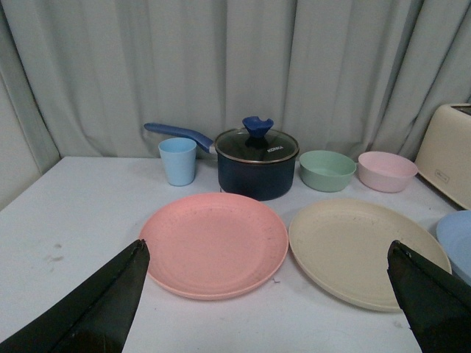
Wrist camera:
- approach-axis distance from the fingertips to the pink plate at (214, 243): 10.7 in
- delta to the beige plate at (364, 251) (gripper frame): Right 7.5 in, down 9.8 in and forward 10.1 in
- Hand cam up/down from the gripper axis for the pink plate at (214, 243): Down
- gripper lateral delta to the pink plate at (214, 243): Left 1.6 in
